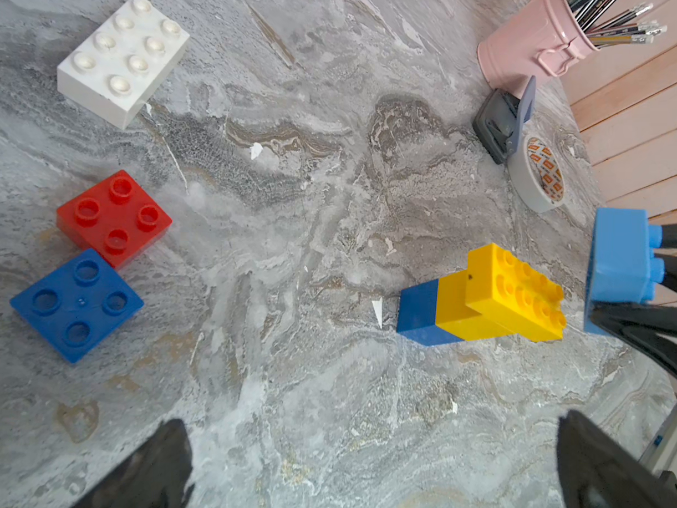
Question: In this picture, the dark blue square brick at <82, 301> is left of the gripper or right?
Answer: left

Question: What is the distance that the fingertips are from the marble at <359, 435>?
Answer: ~14.9 cm

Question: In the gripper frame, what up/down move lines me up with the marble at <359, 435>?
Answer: down by 12.3 cm

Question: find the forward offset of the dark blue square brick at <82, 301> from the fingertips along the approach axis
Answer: ~5.7 cm

